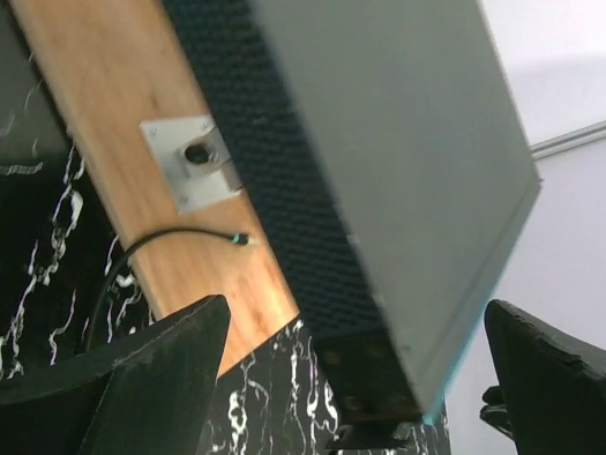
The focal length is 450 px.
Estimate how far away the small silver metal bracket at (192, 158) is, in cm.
49.4
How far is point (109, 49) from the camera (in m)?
0.446
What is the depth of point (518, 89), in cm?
98.7
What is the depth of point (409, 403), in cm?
18.7
